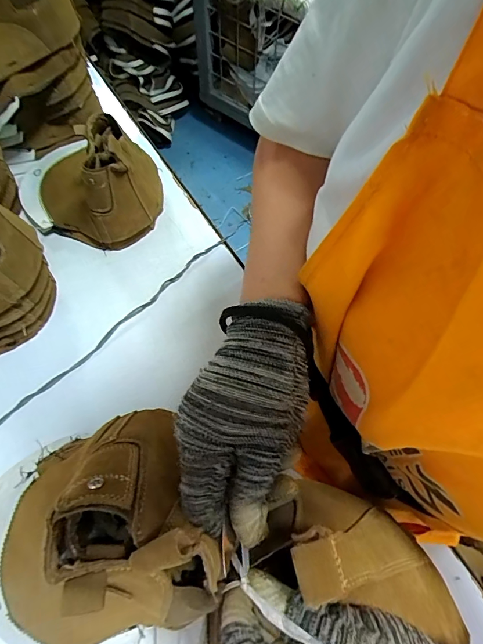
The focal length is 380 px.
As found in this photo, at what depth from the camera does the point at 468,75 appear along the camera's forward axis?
14.0 cm

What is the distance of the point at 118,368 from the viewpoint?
21.79 inches

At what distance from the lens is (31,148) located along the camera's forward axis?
2.288ft

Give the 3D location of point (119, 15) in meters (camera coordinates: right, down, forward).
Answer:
(-0.499, -1.254, 1.563)

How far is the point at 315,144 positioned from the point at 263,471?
0.739ft

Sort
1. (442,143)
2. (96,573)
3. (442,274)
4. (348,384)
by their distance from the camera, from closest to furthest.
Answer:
1. (442,143)
2. (442,274)
3. (96,573)
4. (348,384)

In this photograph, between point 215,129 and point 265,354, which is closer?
point 265,354

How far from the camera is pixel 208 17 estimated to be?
139.9 cm

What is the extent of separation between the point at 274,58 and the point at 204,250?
111.7 centimetres

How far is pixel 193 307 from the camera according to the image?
1.938ft

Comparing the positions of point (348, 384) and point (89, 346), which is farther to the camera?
point (89, 346)

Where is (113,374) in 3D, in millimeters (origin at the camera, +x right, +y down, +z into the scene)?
(-184, 76, 551)

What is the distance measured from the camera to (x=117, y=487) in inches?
8.73

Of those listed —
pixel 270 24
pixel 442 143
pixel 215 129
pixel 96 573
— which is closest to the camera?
pixel 442 143

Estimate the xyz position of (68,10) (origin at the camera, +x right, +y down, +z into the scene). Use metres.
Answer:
(-0.266, -0.479, 0.588)

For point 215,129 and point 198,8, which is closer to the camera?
point 198,8

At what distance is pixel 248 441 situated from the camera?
8.22 inches

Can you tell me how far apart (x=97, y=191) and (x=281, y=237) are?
0.368 m

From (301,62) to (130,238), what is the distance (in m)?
0.442

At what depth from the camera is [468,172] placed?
0.511ft

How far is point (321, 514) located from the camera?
10.39 inches

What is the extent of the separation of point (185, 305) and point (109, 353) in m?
0.132

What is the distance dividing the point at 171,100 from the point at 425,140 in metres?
1.994
